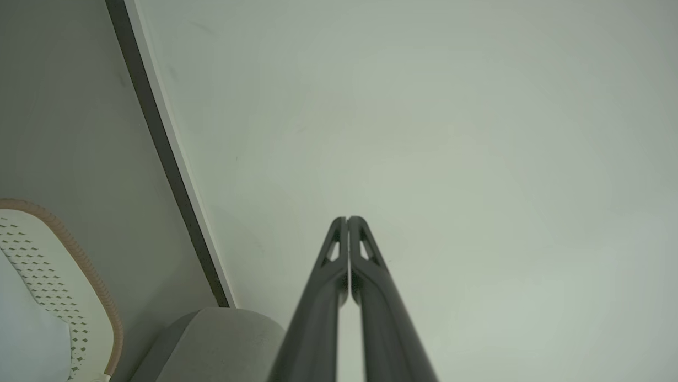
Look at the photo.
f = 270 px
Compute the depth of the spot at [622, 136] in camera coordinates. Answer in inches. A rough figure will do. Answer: About 23 inches.
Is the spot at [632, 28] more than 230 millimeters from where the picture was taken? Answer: yep
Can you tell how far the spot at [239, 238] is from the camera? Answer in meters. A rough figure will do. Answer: Somewhere near 0.82 meters.
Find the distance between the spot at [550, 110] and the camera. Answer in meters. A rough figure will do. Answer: The camera is 0.58 meters from the spot at [550, 110].
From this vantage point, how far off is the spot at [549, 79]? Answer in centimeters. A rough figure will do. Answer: Around 56 centimeters.
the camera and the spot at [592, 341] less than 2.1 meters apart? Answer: yep
